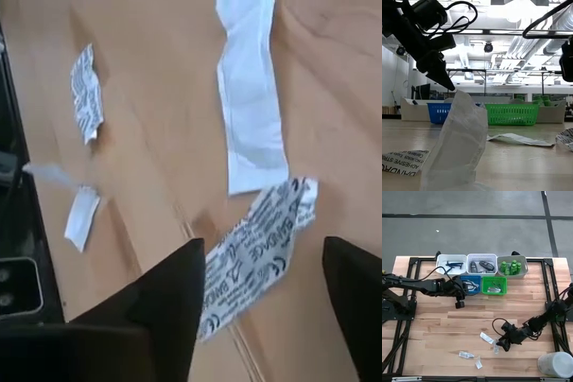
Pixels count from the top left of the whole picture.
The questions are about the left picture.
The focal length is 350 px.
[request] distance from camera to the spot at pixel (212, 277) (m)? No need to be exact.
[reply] I'd say 0.14 m.
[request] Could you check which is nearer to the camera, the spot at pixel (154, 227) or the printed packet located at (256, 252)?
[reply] That would be the printed packet located at (256, 252).
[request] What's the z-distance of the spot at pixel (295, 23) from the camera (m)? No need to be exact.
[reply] I'd estimate 0.13 m.
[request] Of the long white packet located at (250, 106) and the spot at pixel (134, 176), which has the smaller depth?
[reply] It looks like the long white packet located at (250, 106) is nearer.
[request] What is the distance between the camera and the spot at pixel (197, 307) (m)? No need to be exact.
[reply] Looks like 0.09 m.
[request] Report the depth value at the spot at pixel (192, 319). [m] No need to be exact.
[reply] Looks like 0.09 m.
